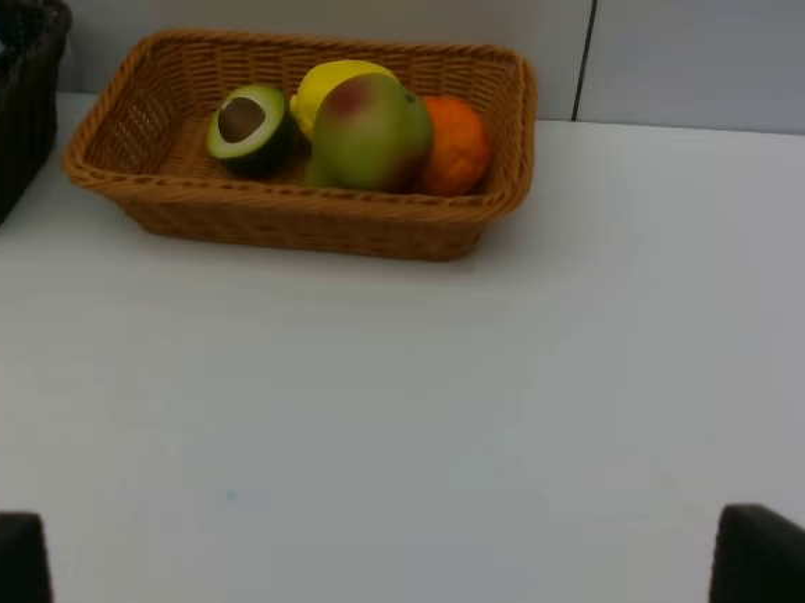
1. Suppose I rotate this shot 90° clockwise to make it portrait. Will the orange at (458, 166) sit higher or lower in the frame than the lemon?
lower
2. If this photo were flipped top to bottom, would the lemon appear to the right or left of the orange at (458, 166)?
left
